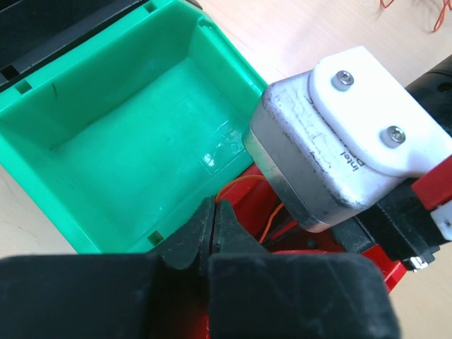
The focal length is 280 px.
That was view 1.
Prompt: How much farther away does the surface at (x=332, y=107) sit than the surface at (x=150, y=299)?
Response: Compared with the surface at (x=150, y=299), the surface at (x=332, y=107) is farther from the lens by 0.038 metres.

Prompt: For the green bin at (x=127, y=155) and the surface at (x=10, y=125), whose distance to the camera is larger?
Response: Measured from the camera, the farther of the green bin at (x=127, y=155) and the surface at (x=10, y=125) is the green bin at (x=127, y=155).

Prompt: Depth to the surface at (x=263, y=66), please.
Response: The estimated depth of the surface at (x=263, y=66) from the camera is 0.269 metres.

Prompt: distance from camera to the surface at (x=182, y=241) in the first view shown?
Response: Seen from the camera, the surface at (x=182, y=241) in the first view shown lies at a depth of 0.087 metres.

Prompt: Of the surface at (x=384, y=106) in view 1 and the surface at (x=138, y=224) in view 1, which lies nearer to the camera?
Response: Between the surface at (x=384, y=106) in view 1 and the surface at (x=138, y=224) in view 1, the one that comes first in depth is the surface at (x=384, y=106) in view 1.

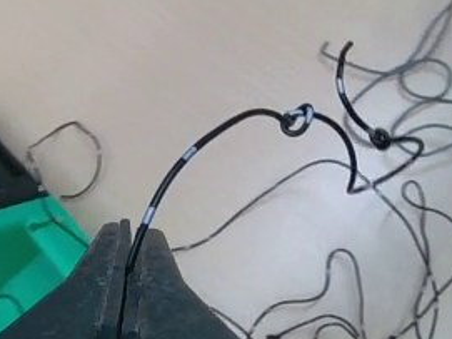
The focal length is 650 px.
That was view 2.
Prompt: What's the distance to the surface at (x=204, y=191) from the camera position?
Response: The distance between the lens and the surface at (x=204, y=191) is 0.380 metres.

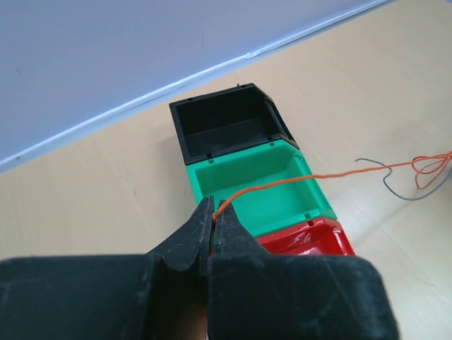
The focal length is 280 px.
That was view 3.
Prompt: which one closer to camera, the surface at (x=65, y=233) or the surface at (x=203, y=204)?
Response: Of the surface at (x=65, y=233) and the surface at (x=203, y=204), the camera is closer to the surface at (x=203, y=204).

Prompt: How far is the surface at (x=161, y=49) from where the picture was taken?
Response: From where the picture was taken, the surface at (x=161, y=49) is about 0.495 metres away.

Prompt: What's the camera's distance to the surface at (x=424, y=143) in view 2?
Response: Measured from the camera, the surface at (x=424, y=143) in view 2 is 0.385 metres away.

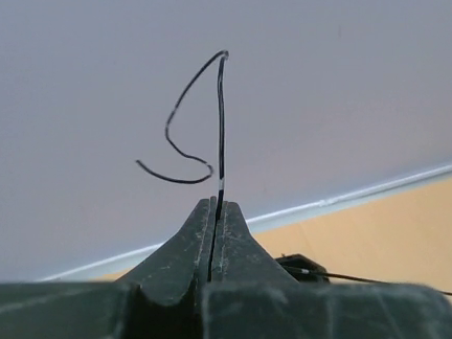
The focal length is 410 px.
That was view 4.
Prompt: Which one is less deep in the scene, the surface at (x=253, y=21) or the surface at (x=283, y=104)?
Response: Checking the surface at (x=253, y=21) against the surface at (x=283, y=104), the one with less depth is the surface at (x=253, y=21).

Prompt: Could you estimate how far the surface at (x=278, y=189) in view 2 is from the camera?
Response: The range from the camera to the surface at (x=278, y=189) in view 2 is 0.379 metres.

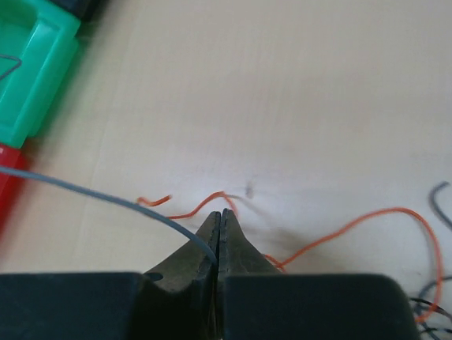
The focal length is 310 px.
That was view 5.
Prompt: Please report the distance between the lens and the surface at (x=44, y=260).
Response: From the lens, the surface at (x=44, y=260) is about 0.255 metres away.

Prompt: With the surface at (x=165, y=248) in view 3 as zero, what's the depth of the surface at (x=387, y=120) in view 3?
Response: The surface at (x=387, y=120) in view 3 sits deeper in the scene than the surface at (x=165, y=248) in view 3, by 0.422 metres.

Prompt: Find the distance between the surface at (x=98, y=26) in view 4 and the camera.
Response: The surface at (x=98, y=26) in view 4 lies at roughly 0.492 metres from the camera.

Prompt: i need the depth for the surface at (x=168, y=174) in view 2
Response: The surface at (x=168, y=174) in view 2 lies at roughly 0.378 metres from the camera.

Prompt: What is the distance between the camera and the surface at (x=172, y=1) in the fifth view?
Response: Seen from the camera, the surface at (x=172, y=1) in the fifth view lies at a depth of 0.266 metres.

